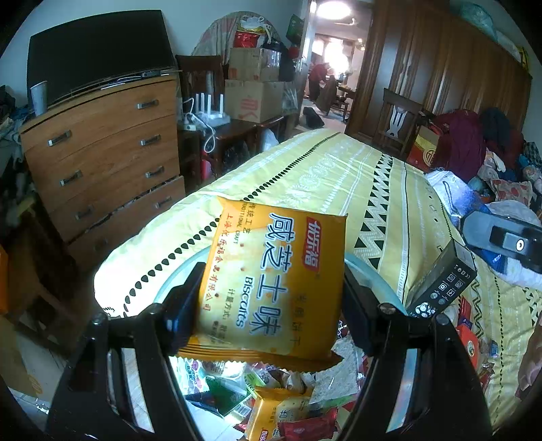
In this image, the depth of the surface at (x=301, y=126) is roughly 2851 mm.
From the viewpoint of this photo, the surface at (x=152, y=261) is 352 mm away.
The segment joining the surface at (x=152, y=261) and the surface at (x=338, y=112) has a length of 4490 mm.
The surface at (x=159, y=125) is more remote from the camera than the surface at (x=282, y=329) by 740 mm.
